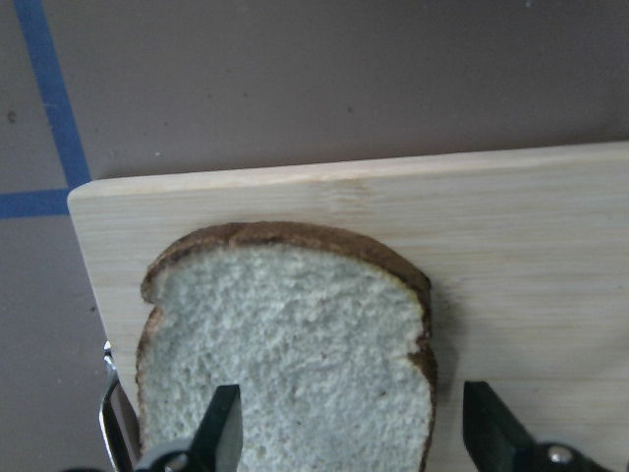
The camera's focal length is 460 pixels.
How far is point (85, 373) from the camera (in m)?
0.20
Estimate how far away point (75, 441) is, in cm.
21.4
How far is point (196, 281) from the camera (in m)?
0.14
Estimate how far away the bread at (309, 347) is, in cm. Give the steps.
Physical size ≈ 9.4 cm
Edges: (139, 347), (428, 347)
Size in pixels = 428 − 139 = 289 px
Distance = focal length × physical size / size in pixels = 460 × 9.4 / 289 = 15.0 cm
